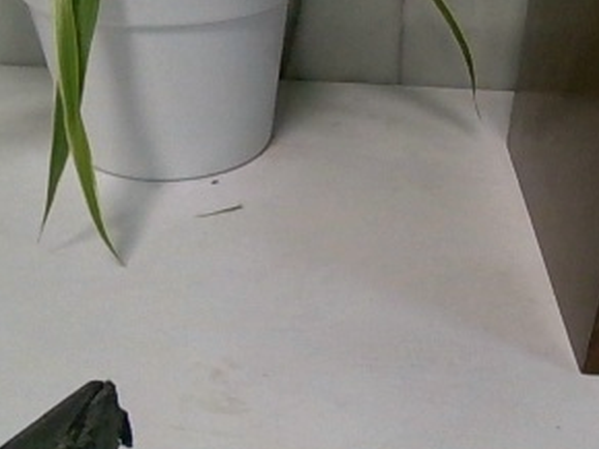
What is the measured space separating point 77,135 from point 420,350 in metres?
0.199

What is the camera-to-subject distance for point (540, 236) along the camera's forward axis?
484 millimetres

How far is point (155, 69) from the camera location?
48.8 cm

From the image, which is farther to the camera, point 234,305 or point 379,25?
point 379,25

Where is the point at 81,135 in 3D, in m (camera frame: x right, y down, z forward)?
(-0.107, -0.044, 0.421)

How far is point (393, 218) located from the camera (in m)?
0.512

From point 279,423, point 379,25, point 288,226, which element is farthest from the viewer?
point 379,25

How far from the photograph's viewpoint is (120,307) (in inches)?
17.05

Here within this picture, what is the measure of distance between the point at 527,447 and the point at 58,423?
0.295 m

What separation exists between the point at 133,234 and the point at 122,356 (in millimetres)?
108

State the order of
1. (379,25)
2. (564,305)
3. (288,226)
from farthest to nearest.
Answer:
(379,25)
(288,226)
(564,305)

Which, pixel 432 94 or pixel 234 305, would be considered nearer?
pixel 234 305

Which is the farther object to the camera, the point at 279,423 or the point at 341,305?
the point at 341,305

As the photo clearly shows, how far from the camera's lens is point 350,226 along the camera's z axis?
1.648 ft

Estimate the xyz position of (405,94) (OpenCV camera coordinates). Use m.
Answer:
(0.088, -0.106, 0.674)

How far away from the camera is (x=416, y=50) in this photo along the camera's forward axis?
654 millimetres

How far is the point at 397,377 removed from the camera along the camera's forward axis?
15.20 inches

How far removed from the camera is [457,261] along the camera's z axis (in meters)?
0.469

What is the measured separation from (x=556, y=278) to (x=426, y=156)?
0.566 ft

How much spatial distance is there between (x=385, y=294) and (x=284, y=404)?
99 mm

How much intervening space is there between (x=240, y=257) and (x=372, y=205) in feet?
0.328

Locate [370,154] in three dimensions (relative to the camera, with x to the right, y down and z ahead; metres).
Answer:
(0.051, -0.049, 0.582)

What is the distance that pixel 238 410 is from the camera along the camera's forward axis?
36.9 cm
